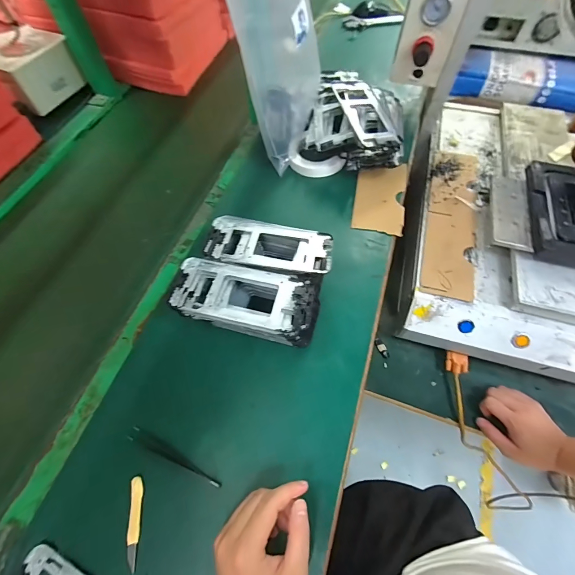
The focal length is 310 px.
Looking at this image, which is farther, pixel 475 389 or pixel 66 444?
pixel 475 389

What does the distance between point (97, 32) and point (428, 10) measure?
2.200 feet

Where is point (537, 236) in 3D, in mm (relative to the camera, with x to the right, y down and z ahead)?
(388, -80, 478)

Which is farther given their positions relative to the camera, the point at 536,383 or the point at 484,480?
the point at 484,480

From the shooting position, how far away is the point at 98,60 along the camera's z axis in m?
0.691

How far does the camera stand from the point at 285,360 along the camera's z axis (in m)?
0.411

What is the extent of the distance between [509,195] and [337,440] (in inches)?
19.54

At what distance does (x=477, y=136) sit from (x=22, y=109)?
972 millimetres

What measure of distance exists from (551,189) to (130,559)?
0.756 meters

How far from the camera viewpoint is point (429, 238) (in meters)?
0.525

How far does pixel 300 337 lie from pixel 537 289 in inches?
14.38

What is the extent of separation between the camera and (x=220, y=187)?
0.578 metres

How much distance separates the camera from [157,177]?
618 mm

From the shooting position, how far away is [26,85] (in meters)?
0.638

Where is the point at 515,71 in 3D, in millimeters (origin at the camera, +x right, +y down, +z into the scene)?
(732, -693, 991)

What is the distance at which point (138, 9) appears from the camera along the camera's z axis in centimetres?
66.4

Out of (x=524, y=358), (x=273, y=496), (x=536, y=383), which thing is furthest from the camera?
(x=536, y=383)

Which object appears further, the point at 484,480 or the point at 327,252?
the point at 484,480

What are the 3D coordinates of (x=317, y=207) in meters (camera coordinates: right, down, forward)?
(0.054, -0.143, 0.550)

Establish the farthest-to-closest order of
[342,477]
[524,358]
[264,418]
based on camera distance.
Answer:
[524,358] → [264,418] → [342,477]

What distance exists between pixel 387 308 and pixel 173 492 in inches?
17.59

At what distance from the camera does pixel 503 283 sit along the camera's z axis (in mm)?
487

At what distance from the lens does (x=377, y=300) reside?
0.445m
